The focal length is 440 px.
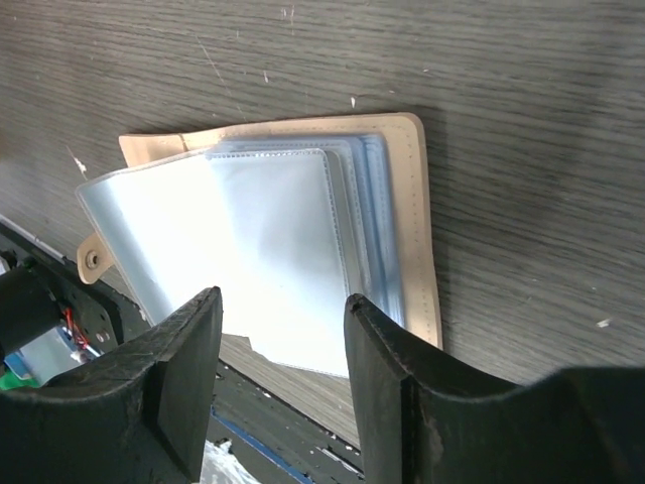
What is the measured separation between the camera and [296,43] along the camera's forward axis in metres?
0.137

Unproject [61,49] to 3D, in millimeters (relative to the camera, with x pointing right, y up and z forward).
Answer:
(-131, 97, 209)

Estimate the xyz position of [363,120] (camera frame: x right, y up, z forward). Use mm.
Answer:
(12, 36, 130)

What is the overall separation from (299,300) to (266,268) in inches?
0.70

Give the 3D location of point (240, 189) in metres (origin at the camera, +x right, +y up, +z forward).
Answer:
(-0.029, 0.019, 0.154)

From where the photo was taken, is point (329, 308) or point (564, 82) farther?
point (329, 308)

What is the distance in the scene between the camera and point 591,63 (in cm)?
10.0

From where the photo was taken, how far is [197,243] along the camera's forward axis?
0.187m

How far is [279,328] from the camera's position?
0.593 ft

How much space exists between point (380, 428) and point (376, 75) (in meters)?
0.094

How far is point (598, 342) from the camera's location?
12.8 cm

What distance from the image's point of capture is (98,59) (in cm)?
19.6

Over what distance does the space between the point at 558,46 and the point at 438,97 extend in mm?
29

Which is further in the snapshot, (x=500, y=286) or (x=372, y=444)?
(x=500, y=286)

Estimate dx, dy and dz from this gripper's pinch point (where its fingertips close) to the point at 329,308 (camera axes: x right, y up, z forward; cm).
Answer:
(1.6, -0.4, 1.2)

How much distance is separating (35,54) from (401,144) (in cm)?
21.8

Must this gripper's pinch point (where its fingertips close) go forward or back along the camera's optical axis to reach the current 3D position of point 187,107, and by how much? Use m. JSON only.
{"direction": "forward", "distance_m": 0.029}

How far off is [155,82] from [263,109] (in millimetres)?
60

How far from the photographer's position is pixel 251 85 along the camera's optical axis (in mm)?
154

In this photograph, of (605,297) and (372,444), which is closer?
(372,444)

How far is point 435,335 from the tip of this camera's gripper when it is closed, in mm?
54

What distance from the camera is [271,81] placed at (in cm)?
14.8

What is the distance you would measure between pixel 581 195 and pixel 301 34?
0.296ft

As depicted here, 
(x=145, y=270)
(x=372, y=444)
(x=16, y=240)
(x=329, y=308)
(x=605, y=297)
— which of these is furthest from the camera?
(x=16, y=240)

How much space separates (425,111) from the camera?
0.408 feet

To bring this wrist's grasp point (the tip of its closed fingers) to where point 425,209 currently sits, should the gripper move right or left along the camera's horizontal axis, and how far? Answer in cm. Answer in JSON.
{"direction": "right", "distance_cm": 4.4}

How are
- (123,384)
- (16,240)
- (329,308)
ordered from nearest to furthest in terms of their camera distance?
(123,384)
(329,308)
(16,240)
